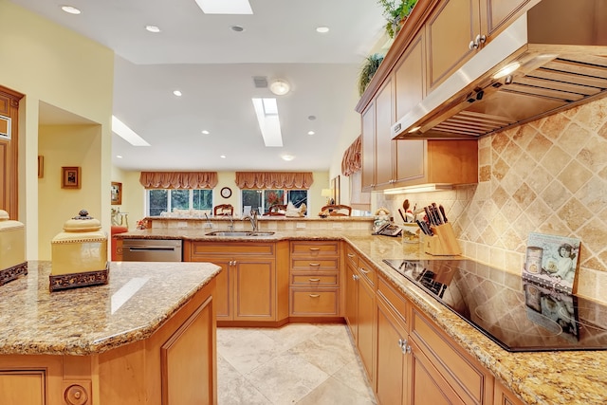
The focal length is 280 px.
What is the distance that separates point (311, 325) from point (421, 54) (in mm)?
2364

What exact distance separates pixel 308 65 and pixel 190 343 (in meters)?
4.21

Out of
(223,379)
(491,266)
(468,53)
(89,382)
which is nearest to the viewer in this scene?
(89,382)

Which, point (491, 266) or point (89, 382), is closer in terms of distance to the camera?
point (89, 382)

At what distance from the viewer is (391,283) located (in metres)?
1.32

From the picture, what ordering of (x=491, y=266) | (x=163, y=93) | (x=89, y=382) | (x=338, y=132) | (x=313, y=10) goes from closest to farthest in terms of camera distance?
(x=89, y=382)
(x=491, y=266)
(x=313, y=10)
(x=163, y=93)
(x=338, y=132)

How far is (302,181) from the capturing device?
949 cm

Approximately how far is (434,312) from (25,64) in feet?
12.8

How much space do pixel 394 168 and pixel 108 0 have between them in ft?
9.41

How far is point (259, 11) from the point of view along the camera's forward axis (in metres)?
2.58

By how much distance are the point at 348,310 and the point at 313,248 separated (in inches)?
24.9

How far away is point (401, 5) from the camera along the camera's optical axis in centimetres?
193

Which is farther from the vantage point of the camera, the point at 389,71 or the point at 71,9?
the point at 71,9

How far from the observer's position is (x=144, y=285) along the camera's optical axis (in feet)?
3.35

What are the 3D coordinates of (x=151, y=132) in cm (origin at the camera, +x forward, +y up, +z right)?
(647, 160, -348)

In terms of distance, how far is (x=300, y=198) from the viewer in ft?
32.1

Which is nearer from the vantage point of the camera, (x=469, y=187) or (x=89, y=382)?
(x=89, y=382)

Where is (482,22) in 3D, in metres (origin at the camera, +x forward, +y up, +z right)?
(1.06, 0.68, 0.67)

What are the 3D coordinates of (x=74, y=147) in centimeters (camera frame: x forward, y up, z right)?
(349, 68, -282)

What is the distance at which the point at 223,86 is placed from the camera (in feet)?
15.9

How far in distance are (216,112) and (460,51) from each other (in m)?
5.17

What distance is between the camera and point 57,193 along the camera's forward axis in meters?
3.47

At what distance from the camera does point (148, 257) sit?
2662mm
